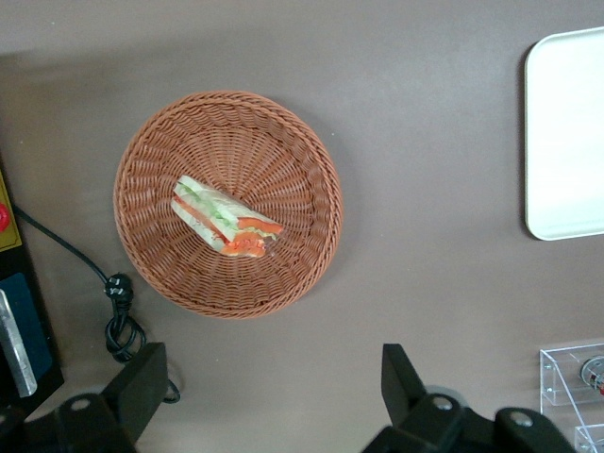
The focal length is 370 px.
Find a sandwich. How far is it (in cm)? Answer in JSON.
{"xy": [226, 225], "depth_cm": 40.2}
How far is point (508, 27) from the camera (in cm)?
46.0
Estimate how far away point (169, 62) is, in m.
0.478
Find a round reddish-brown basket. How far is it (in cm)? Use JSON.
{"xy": [151, 142], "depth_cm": 45.7}
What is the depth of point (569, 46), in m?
0.461
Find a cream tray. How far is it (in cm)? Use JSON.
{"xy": [571, 132], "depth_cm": 48.3}
